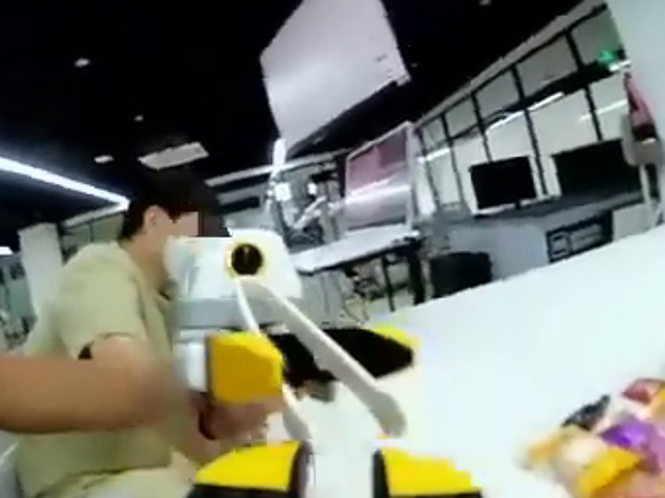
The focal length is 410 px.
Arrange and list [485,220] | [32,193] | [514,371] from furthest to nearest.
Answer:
[32,193] → [485,220] → [514,371]

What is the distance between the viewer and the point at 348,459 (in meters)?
0.30

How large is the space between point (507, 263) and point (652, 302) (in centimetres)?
199.1

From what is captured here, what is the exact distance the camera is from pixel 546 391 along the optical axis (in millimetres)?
323

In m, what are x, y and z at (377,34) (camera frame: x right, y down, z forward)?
(0.088, -0.422, 0.730)

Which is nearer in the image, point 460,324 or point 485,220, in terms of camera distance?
point 460,324

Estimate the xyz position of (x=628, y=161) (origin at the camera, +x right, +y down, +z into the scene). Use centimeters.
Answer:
(184.2, -55.7, 205.7)

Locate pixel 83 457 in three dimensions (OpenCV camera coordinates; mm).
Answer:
(-443, 368, 568)

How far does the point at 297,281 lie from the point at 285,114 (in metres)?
0.99

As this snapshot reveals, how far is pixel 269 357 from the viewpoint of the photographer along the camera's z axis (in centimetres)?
12.4

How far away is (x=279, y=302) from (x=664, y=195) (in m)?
2.77

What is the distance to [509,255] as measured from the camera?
7.507 ft

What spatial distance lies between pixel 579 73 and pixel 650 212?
176.3 centimetres

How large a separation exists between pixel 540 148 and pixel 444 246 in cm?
199.1

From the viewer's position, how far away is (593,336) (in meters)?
0.40

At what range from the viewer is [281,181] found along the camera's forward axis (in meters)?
5.35

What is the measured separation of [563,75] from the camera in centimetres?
326.4

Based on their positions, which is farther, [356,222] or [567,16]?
[567,16]

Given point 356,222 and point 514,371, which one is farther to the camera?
point 356,222

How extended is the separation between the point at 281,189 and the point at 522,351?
5.08 metres

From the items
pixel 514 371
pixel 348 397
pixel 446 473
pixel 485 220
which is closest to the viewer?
pixel 446 473

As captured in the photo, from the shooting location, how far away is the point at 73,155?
4.08m

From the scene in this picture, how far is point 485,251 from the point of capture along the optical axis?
2465 mm
